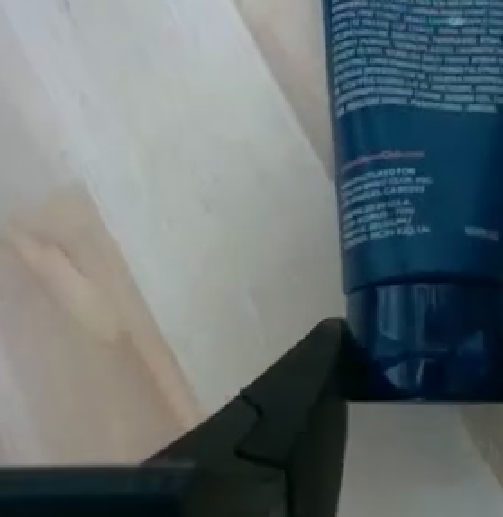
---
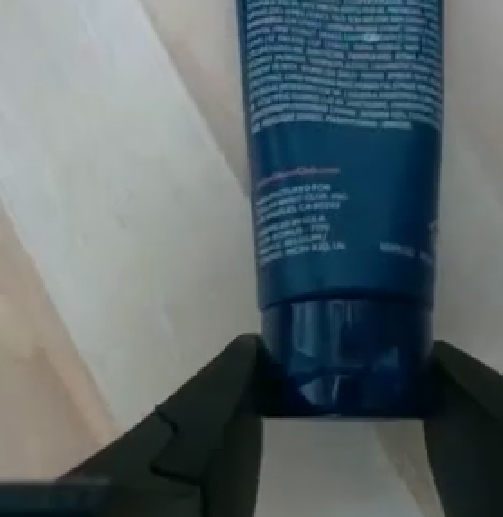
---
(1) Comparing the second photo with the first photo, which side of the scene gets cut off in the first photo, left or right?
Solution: right
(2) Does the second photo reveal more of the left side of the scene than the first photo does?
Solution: no
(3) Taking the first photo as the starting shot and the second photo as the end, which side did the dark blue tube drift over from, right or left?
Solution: right
